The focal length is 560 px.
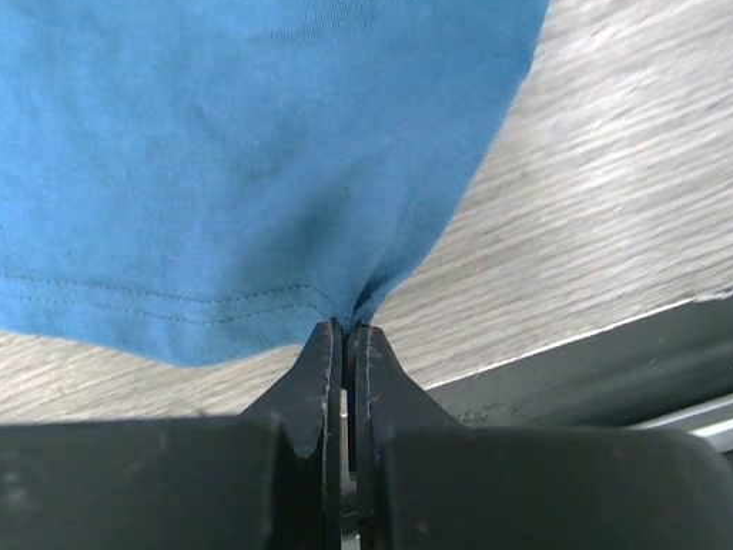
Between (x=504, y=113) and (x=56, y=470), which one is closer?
(x=56, y=470)

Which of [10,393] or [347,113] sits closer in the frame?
[347,113]

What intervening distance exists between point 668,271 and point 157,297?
0.153 metres

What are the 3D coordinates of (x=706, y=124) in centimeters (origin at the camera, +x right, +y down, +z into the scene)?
(9.5, -4.2, 15.5)

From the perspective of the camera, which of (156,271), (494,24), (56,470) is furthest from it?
(156,271)

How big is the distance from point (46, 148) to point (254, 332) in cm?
8.0

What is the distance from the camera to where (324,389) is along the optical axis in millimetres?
99

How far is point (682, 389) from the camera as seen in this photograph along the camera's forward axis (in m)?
0.192

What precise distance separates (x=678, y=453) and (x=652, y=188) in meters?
0.146

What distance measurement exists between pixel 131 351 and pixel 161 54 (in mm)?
89

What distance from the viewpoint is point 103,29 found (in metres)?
0.152

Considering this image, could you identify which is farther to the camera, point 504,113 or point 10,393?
point 10,393

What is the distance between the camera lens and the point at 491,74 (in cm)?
14.9

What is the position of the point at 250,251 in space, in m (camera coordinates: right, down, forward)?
(-0.034, -0.007, 0.163)

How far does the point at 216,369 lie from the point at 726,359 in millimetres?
170

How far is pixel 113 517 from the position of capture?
31 millimetres

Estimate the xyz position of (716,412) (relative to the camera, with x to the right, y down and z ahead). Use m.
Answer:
(0.116, 0.046, 0.183)

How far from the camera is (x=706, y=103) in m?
0.153

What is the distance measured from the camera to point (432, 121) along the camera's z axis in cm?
15.1

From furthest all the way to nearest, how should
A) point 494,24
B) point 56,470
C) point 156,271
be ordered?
point 156,271 > point 494,24 > point 56,470

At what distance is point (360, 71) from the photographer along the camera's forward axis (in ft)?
0.494

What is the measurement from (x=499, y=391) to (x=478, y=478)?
0.518ft

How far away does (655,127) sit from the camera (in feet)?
0.510
